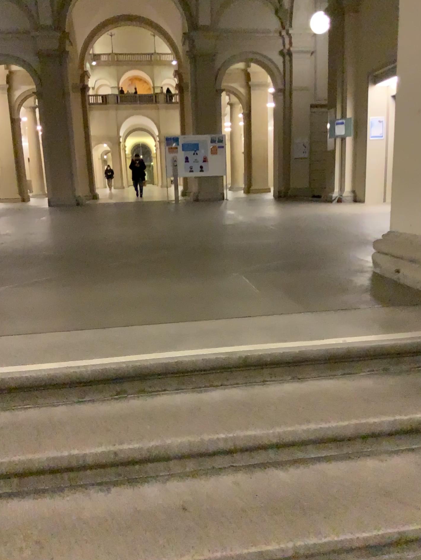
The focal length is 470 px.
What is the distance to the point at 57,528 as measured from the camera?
1.33 m

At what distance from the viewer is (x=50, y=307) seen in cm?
253

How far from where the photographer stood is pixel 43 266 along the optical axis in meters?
3.69

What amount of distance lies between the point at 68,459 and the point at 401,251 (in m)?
2.16

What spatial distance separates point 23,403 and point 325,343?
1.16 meters

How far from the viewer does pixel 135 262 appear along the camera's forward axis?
3.78m

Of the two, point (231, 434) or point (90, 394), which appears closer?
point (231, 434)

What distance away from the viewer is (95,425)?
61.8 inches

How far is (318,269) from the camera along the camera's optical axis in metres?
3.30

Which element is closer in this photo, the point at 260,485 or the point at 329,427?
the point at 260,485

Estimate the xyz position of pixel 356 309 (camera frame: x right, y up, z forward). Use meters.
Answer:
(0.71, -0.14, 2.31)

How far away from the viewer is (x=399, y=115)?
2.83 m

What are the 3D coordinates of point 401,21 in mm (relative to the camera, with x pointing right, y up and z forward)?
(1117, 1516, 2755)

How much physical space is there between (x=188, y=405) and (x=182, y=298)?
98 centimetres

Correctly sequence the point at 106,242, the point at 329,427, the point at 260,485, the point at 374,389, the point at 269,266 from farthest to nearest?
1. the point at 106,242
2. the point at 269,266
3. the point at 374,389
4. the point at 329,427
5. the point at 260,485

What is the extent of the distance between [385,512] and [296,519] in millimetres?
261

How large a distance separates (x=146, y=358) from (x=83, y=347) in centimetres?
29

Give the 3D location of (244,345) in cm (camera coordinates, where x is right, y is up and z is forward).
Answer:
(14, -26, 187)

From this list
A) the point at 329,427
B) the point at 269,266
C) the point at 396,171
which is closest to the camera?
the point at 329,427

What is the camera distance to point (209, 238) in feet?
16.1

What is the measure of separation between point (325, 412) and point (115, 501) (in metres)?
0.74

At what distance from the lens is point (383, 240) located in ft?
9.95

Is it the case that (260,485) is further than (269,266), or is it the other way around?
(269,266)
